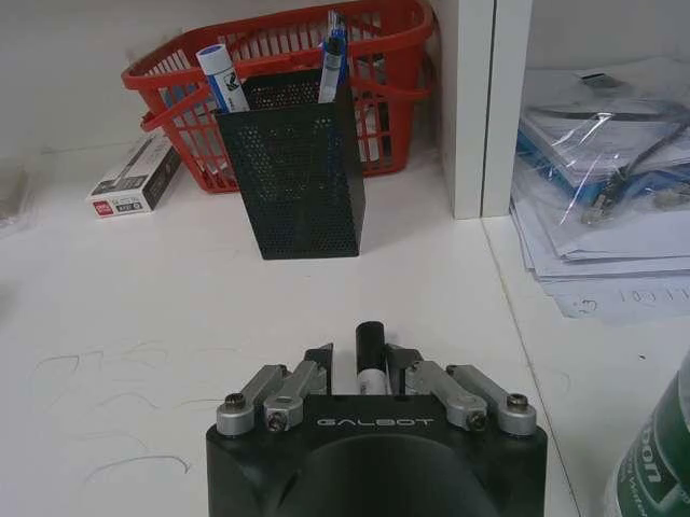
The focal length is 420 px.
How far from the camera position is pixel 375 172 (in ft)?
1.240

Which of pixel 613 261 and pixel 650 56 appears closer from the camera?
pixel 613 261

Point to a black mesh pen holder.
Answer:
(292, 168)

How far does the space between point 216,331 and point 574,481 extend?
20.3 cm

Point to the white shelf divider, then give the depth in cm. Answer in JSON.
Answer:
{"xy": [480, 102], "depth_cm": 25.7}

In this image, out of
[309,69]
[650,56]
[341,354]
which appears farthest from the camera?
[650,56]

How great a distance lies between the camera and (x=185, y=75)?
307 mm

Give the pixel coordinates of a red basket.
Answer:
[278,49]

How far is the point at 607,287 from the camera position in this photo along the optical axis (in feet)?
0.790

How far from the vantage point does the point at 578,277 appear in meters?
0.248

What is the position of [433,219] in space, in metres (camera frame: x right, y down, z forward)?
(0.071, -0.033, 0.321)

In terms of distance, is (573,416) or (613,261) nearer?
(573,416)

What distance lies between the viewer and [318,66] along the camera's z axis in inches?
11.94

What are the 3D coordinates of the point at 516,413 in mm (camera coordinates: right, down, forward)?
(50, 43, 119)

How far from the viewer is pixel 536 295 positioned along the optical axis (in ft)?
0.812

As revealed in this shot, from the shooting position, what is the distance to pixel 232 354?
0.249 meters

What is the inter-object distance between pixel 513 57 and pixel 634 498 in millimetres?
220

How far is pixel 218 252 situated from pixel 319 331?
0.123 metres

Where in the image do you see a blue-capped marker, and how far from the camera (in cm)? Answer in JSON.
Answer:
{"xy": [221, 79], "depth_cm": 23.2}

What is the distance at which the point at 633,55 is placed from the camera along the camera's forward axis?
44.9cm

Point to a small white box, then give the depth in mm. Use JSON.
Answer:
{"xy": [136, 173], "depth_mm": 412}

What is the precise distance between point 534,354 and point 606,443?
0.165 feet
